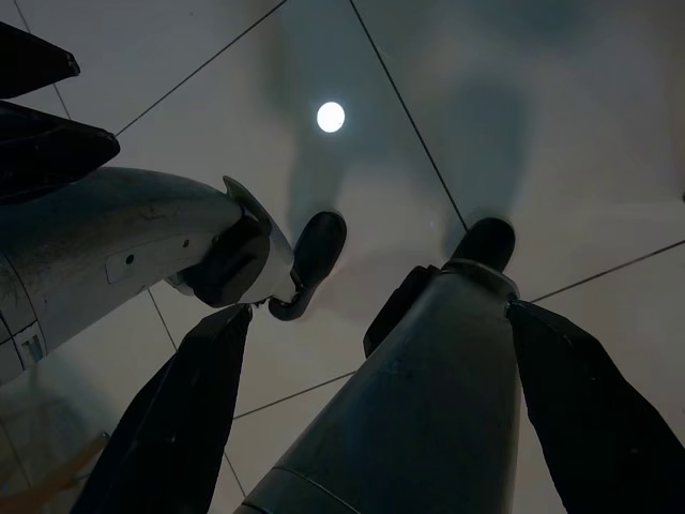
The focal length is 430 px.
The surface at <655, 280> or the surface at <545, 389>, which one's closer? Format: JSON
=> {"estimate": "surface at <545, 389>"}
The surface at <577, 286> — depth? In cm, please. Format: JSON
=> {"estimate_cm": 57.5}
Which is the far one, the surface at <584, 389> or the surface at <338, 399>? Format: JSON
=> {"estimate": "surface at <338, 399>"}
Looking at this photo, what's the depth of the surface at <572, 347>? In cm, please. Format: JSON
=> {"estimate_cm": 8.6}
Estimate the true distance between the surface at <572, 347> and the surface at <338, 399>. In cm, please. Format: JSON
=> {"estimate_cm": 7.7}
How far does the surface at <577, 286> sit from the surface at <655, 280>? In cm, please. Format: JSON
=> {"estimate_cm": 9.0}
